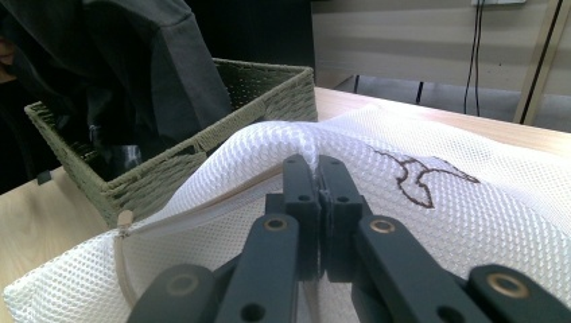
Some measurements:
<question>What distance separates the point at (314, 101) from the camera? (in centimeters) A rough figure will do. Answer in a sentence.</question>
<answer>It's 38 centimeters away.</answer>
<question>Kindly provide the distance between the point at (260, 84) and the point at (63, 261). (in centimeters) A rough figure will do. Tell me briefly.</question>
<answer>Estimated: 32 centimeters.</answer>
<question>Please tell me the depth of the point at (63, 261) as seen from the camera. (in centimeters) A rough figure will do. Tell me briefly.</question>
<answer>Close to 17 centimeters.</answer>
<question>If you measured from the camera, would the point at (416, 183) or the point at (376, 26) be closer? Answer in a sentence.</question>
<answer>It's the point at (416, 183).</answer>
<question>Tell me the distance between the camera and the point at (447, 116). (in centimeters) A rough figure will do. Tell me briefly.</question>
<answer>Maybe 44 centimeters.</answer>
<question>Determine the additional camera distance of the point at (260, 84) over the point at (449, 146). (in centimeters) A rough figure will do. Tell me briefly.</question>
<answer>Roughly 6 centimeters farther from the camera.</answer>
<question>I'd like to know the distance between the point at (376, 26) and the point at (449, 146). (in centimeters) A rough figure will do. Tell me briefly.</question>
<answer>About 144 centimeters apart.</answer>
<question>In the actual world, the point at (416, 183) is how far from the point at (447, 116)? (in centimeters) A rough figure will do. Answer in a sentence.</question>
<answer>They're about 34 centimeters apart.</answer>
